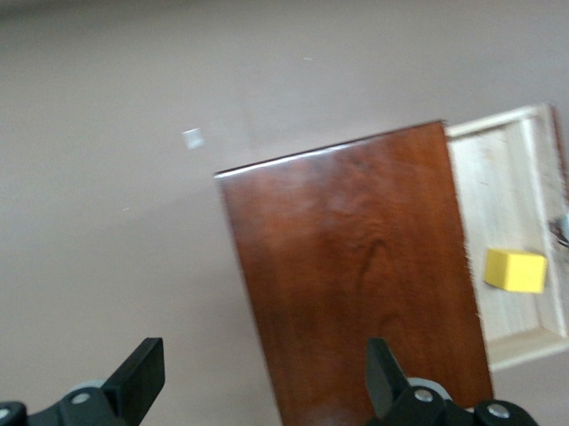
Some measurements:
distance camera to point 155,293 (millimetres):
595
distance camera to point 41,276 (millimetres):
587
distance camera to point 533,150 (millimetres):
431
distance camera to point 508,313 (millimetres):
501
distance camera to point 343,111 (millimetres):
572
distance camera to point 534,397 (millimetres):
633
